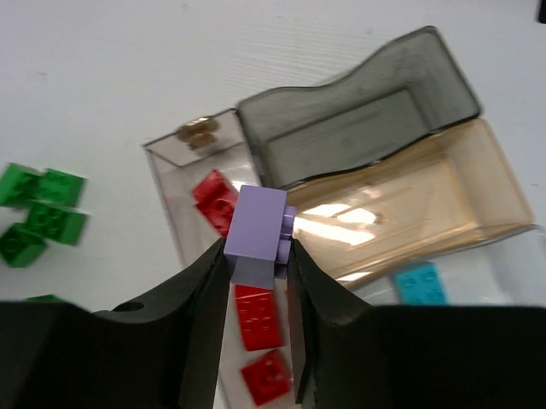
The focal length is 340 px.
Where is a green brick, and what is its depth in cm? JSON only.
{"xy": [21, 246], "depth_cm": 31.7}
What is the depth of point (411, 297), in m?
0.26
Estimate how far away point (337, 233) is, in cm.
29.6
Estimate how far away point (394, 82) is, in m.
0.30
